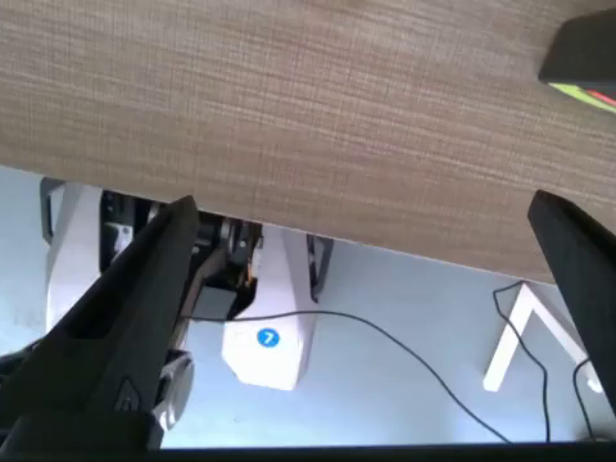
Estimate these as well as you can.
What depth would a depth sensor at the camera report for the point at (413, 128), in inches? 9.5 inches
How much larger is the depth of the point at (350, 438) than that of the point at (426, 285), in inches? 8.1 inches
how about the point at (576, 78), is it farther than 4 inches from the camera yes
Find the depth of the point at (128, 25). In inches, please. 9.2 inches
From this vantage point, how far off is the point at (94, 131), in inches? 10.1 inches
The point at (327, 159): less than 7.6 inches from camera? no
